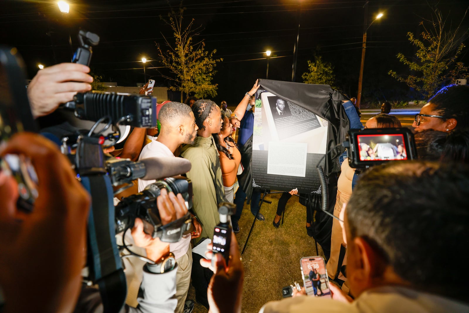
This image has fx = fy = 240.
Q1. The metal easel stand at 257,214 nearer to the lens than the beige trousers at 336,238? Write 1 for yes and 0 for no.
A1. 0

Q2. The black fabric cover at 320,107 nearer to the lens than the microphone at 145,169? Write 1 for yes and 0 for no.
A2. 0

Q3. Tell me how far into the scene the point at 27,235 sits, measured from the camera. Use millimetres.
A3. 514 mm

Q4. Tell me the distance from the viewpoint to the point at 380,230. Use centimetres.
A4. 63.8 cm

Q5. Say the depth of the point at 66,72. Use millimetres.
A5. 836 mm

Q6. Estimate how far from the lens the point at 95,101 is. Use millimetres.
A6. 829 mm

